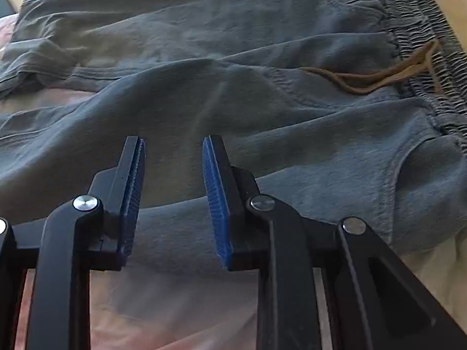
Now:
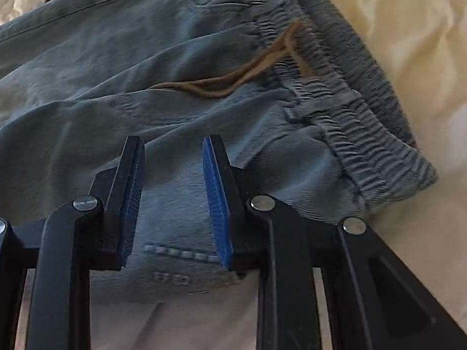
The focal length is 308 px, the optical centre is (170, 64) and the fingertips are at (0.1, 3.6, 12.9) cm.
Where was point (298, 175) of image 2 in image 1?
[442, 174]
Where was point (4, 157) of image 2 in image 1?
[137, 104]
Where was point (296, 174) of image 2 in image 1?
[440, 173]
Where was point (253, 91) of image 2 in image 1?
[393, 94]
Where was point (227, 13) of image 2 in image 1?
[371, 18]
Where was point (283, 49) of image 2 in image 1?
[420, 64]
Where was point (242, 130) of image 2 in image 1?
[393, 126]
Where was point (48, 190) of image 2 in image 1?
[185, 148]
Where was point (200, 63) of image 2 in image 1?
[346, 57]
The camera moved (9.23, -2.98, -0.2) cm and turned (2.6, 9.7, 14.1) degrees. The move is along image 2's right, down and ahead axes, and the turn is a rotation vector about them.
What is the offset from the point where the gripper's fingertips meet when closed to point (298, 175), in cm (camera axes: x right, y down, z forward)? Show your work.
Same point in image 1: (442, 174)
Lens distortion: too large to triangulate
Depth ≈ 16.2 cm
Right of the camera ≈ 7.6 cm
Down from the camera ≈ 6.5 cm
Offset = (right, down, depth) − fingertips = (7.6, 6.5, 16.2) − (0.1, 3.6, 12.9) = (7.5, 2.9, 3.3) cm
If I closed now, would that point be between the fingertips? no
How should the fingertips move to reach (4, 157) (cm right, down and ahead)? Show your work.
Same point in image 1: (137, 104)
Lens distortion: too large to triangulate
Depth ≈ 23.9 cm
Right of the camera ≈ -15.0 cm
Down from the camera ≈ 8.4 cm
Offset = (right, down, depth) − fingertips = (-15.0, 8.4, 23.9) − (0.1, 3.6, 12.9) = (-15.1, 4.8, 11.0) cm
If I closed now, would that point be between the fingertips? no
